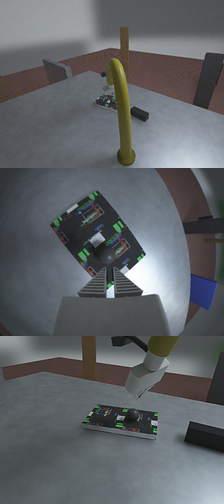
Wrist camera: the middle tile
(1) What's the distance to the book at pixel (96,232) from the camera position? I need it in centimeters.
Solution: Looks like 22.2 cm.
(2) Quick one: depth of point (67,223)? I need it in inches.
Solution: Point (67,223) sits about 8.0 in away.
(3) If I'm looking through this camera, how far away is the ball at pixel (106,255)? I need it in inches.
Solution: Roughly 7.5 in from the viewpoint.
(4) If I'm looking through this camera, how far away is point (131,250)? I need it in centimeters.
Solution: About 24.8 cm from the camera.
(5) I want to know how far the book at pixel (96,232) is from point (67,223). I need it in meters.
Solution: Roughly 0.077 m.
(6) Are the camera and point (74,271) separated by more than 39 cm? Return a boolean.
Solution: False
